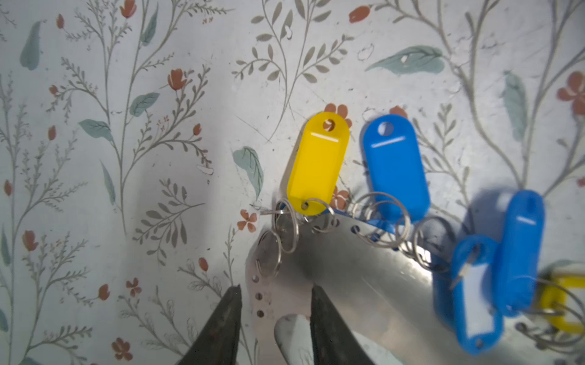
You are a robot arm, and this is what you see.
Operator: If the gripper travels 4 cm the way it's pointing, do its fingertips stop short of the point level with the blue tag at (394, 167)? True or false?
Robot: False
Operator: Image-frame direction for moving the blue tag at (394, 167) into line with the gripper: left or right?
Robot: Left
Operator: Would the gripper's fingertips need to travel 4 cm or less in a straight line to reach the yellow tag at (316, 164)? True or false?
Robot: False
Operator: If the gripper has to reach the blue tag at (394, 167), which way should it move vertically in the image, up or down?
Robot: Up
